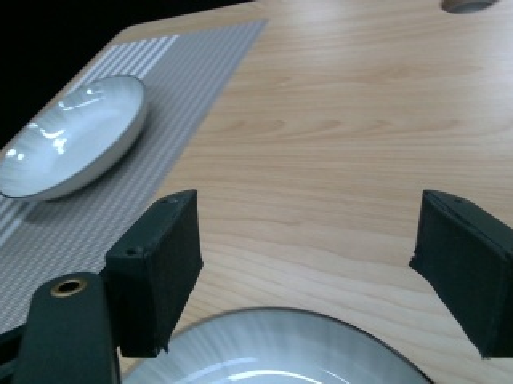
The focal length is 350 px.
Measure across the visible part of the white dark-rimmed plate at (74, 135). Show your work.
True size: about 17.2 cm
Opposite edges: (3, 195), (145, 88)
Apparent size = sqrt((145 - 3)^2 + (195 - 88)^2) = 178 px
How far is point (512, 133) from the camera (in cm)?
21.7
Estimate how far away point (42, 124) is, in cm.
41.1
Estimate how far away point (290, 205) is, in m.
0.242
